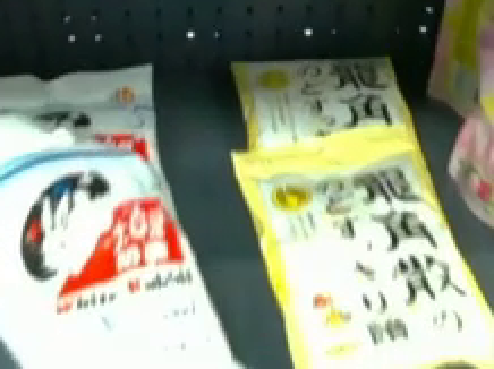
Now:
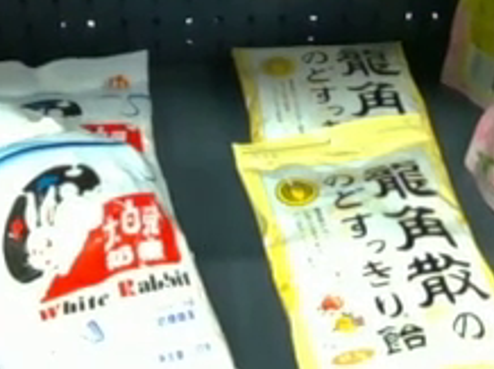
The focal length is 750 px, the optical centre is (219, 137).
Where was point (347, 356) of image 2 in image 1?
[336, 348]
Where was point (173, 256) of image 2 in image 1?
[176, 257]
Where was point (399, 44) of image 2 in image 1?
[388, 59]
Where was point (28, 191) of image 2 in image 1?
[44, 197]
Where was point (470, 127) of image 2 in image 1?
[452, 138]
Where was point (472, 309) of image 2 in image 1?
[451, 305]
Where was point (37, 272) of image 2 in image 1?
[52, 272]
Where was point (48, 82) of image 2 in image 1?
[59, 95]
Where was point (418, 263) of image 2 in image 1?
[402, 263]
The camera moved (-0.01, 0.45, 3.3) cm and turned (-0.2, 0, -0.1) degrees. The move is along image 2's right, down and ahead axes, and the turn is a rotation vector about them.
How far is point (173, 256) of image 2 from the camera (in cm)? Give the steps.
Same point in image 1: (176, 257)
Lens distortion: small
Corrected for the turn = (176, 257) rotated by (0.2, 0, 0.1) degrees = (176, 254)
Disparity in x = 176 − 173 = 3 px, too small to triangulate
Depth ≈ 35.7 cm
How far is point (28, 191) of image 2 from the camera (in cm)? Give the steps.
Same point in image 1: (44, 197)
Lens distortion: small
Corrected for the turn = (44, 197) rotated by (0.2, 0, 0.1) degrees = (44, 194)
Disparity in x = 44 − 28 = 16 px
Pixels from centre = 44 − 219 = -175 px
Depth = (focal length × move right − pixels from centre × move ahead) ÷ disparity = (750 × (-0.01) − (-175) × 3.3) ÷ 16 = (-7.5 − (-577.5)) ÷ 16 = 570 ÷ 16 = 35.6 cm
